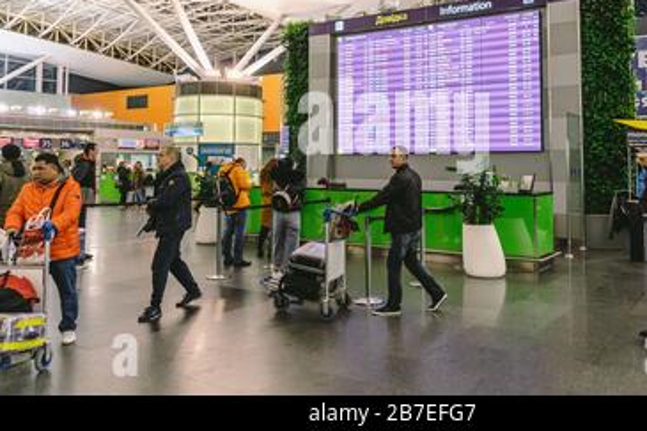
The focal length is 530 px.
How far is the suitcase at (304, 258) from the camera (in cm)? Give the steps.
Endpoints: (288, 258), (326, 258)
Physical size ≈ 36.1 cm
Size in the image = 326 − 288 = 38 px
Distance = focal length × physical size / size in the image = 530 × 36.1 / 38 = 503.5 cm
